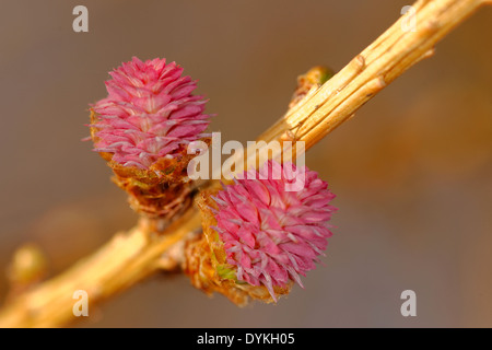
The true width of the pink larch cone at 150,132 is 0.4 inches.
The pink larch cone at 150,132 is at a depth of 2.4 inches.
